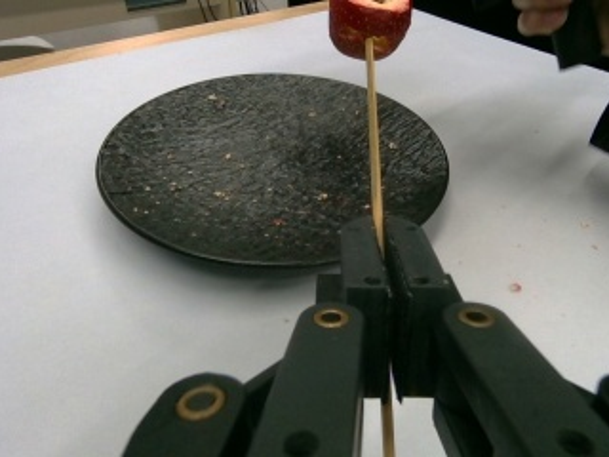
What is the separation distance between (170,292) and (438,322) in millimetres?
158

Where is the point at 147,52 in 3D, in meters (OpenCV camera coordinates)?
(-0.152, -0.172, 0.415)

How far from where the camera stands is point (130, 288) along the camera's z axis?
20.3 cm

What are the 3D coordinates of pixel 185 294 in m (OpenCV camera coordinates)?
(-0.056, 0.031, 0.201)

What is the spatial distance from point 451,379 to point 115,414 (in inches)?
5.51

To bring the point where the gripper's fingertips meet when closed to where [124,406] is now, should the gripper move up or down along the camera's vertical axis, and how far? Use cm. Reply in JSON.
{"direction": "down", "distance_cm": 6.0}

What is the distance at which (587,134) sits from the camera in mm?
327

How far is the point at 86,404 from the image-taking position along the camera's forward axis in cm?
16.2

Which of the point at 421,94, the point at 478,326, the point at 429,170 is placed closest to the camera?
the point at 478,326

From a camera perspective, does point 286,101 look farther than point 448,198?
Yes

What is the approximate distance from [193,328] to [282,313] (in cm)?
4.0

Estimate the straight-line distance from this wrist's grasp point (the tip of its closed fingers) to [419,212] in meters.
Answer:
0.114

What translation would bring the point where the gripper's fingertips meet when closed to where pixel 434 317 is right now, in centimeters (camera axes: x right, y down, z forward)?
(0.6, 0.9, -3.8)

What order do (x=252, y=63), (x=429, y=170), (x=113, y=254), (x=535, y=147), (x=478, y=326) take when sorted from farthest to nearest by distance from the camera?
(x=252, y=63) → (x=535, y=147) → (x=429, y=170) → (x=113, y=254) → (x=478, y=326)

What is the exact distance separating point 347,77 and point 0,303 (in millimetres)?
321

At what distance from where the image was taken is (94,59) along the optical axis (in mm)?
395

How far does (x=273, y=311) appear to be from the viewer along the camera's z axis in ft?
0.639

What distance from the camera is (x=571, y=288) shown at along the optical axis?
0.206 meters

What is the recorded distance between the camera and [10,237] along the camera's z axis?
0.746 ft

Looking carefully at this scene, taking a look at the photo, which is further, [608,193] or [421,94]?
[421,94]

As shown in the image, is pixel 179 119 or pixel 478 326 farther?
pixel 179 119

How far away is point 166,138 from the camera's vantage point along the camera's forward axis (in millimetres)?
273

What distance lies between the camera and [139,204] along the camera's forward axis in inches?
8.52

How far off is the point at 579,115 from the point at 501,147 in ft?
0.370

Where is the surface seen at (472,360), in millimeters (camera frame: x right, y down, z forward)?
(25, 19, 58)

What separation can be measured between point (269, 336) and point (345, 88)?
8.50 inches

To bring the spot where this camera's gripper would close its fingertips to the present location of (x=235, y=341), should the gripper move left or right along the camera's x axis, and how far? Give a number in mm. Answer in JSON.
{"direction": "left", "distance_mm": 48}
